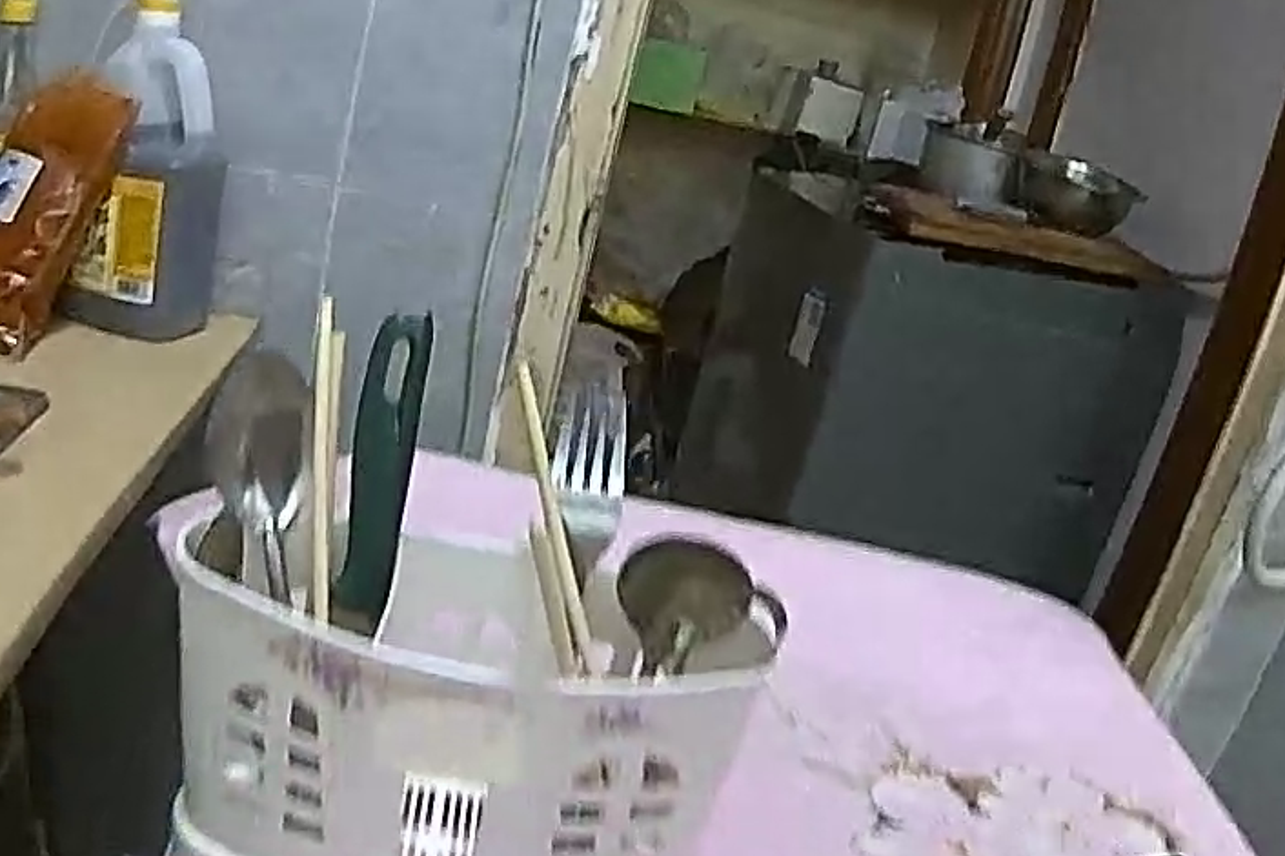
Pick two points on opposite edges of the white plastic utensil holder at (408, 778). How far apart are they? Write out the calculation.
Physical span ≈ 17.5 cm
Opposite edges: (180, 692), (719, 788)
Span in the image = √((719 − 180)² + (788 − 692)²) = 547 px
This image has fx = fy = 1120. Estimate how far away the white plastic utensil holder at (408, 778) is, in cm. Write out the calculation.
Depth = focal length × physical span ÷ span in the image = 1120 × 17.5 ÷ 547 = 35.8 cm
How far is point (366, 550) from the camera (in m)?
0.36
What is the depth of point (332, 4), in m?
0.76
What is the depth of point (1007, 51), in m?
1.93
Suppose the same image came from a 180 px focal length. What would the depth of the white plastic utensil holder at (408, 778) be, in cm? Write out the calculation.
Depth = focal length × physical span ÷ span in the image = 180 × 17.5 ÷ 547 = 5.8 cm
